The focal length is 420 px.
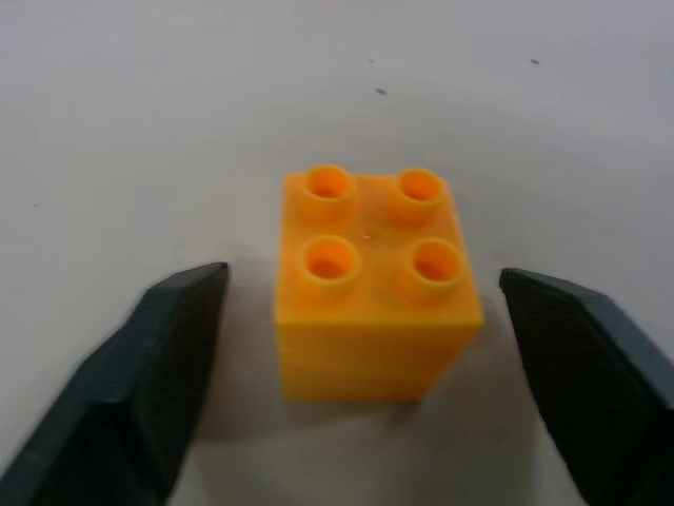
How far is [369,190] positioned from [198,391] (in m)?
0.052

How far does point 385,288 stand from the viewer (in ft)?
0.237

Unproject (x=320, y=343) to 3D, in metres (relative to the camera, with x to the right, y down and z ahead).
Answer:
(-0.003, 0.016, 0.073)

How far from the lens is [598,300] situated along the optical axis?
73 mm

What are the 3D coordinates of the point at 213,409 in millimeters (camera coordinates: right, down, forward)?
(-26, 33, 87)

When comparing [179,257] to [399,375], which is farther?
[179,257]

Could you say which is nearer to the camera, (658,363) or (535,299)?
(658,363)

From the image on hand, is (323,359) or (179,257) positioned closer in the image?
(323,359)

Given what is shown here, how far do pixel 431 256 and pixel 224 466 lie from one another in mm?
57

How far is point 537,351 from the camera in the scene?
8.1cm

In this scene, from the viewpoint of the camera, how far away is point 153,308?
0.070m

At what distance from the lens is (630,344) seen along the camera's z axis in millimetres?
63

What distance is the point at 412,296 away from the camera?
0.070 meters

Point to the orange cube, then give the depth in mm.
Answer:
(369, 285), 73 mm

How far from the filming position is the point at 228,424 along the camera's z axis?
0.280 feet

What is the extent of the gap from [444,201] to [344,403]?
0.048 m

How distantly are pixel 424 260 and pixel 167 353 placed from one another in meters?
0.046

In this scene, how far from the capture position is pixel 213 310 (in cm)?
8.8
